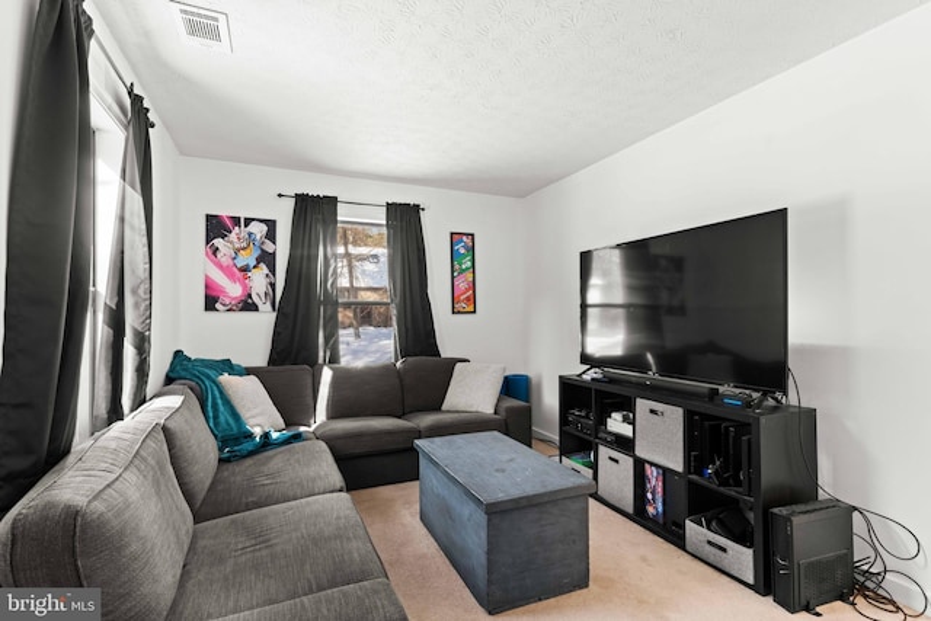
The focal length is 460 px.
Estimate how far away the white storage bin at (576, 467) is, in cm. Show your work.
Edge pixels: (560, 457), (593, 474)
True size ~ 27.5 cm
Size in pixels = sqrt((593 - 560)**2 + (474 - 457)**2) = 37 px
Depth = focal length * true size / size in pixels = 460 * 27.5 / 37 = 341.9 cm
